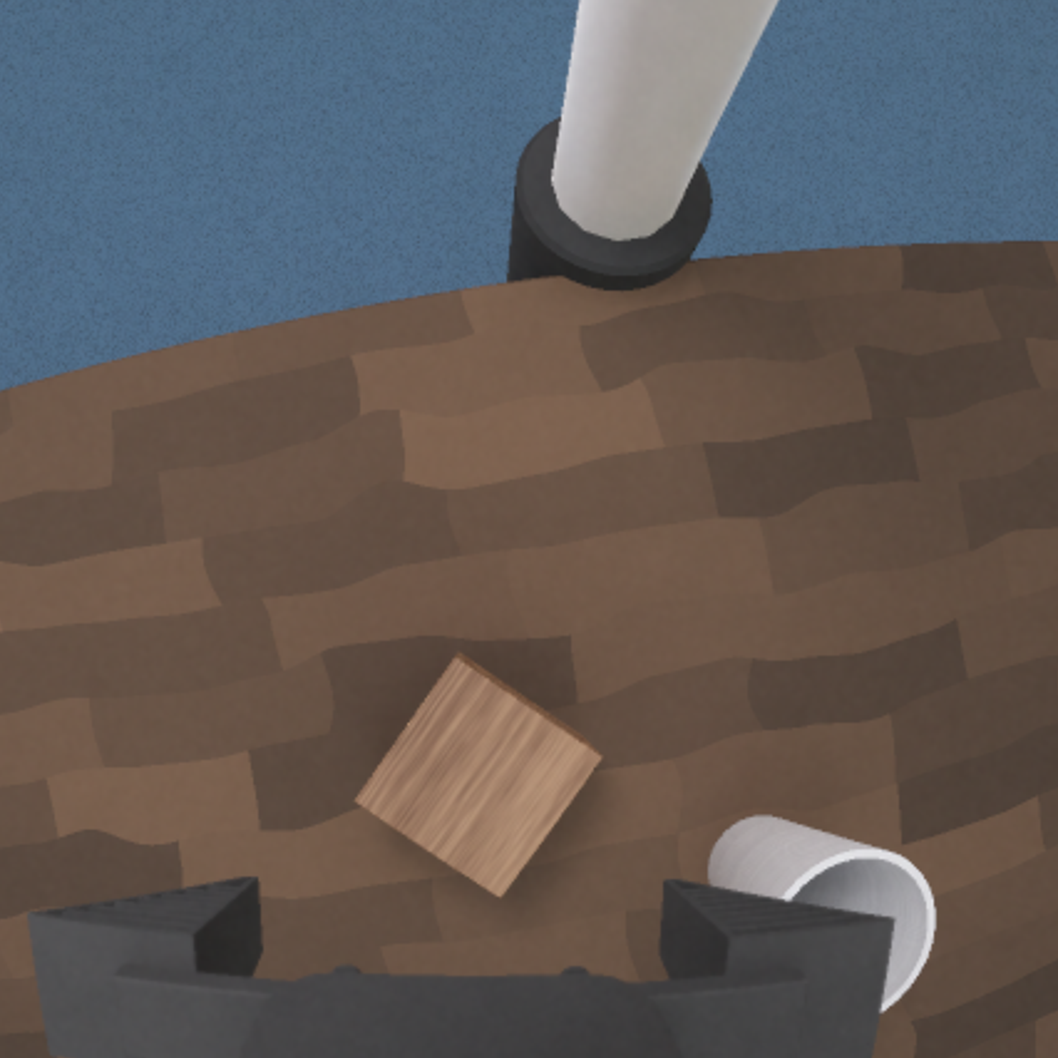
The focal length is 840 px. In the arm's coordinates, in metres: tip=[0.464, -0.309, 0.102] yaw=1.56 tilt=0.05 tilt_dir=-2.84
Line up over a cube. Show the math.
Cube: pixel (480, 776)
Spot straight below the gripper: (467, 806)
Offset right in the image ≈ 0.005 m
Offset up in the image ≈ 0.011 m
Image right, in the arm's axes = (cos(yaw), sin(yaw)) = (cos(1.56), sin(1.56)) = (0.011, 1.000)
Image up, in the arm's axes = (-sin(yaw), cos(yaw)) = (-1.000, 0.011)
Move = offset right · image right + offset up · image up = 0.005 · (0.011, 1.000) + 0.011 · (-1.000, 0.011) = (-0.011, 0.005) m
Goal = tip + move = (0.464, -0.309) + (-0.011, 0.005) = (0.453, -0.304) m
Length of the move = √((-0.011)² + 0.005²) = 0.012 m
Lined up to begin with (within 0.02 m)? 0.012 < 0.02, so yes
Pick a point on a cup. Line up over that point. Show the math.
Cup: pixel (850, 885)
Spot straight below the gripper: (467, 806)
Offset right in the image ≈ 0.151 m
Offset up in the image ≈ -0.041 m
Image right, in the arm's axes = (cos(yaw), sin(yaw)) = (cos(1.56), sin(1.56)) = (0.011, 1.000)
Image up, in the arm's axes = (-sin(yaw), cos(yaw)) = (-1.000, 0.011)
Move = offset right · image right + offset up · image up = 0.151 · (0.011, 1.000) + (-0.041) · (-1.000, 0.011) = (0.043, 0.151) m
Goal = tip + move = (0.464, -0.309) + (0.043, 0.151) = (0.507, -0.158) m
Length of the move = √(0.043² + 0.151²) = 0.157 m
Lined up to begin with (within 0.02 m)? 0.157 ≥ 0.02, so no
